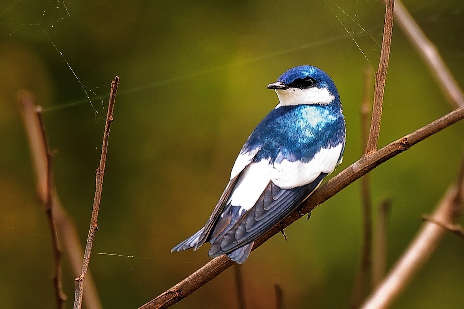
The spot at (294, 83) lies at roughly 0.54 m from the camera.
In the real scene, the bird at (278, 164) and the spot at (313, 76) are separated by 0.07 m, point to point.
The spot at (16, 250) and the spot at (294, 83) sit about 0.34 m from each other.
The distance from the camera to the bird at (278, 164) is 0.51 m.
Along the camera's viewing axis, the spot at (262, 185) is 0.50 m out.
